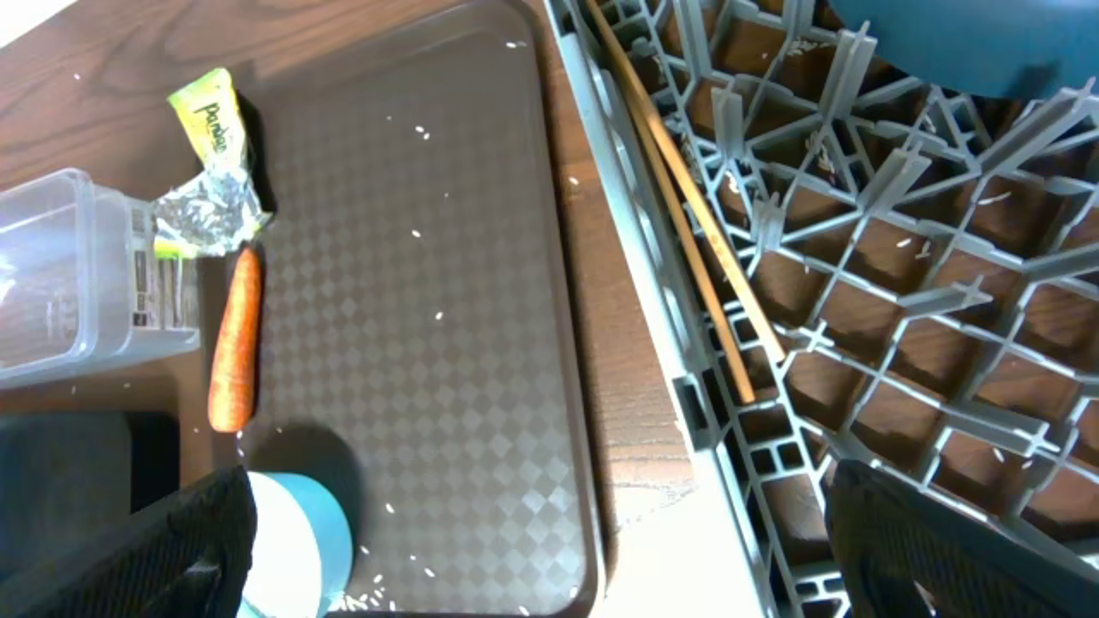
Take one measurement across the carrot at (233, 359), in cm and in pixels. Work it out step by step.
Real size: about 13.4 cm
Edge pixels: (228, 432), (241, 252)
Apparent size = sqrt((241 - 228)^2 + (432 - 252)^2) = 180 px
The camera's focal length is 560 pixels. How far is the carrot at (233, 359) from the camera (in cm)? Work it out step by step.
Distance from the camera = focal length * real size / apparent size = 560 * 13.4 / 180 = 41.7 cm
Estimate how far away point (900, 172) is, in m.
0.21
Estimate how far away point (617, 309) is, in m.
0.33
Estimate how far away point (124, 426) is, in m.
0.47
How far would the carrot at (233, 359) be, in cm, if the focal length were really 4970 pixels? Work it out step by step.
Distance from the camera = focal length * real size / apparent size = 4970 * 13.4 / 180 = 370.0 cm
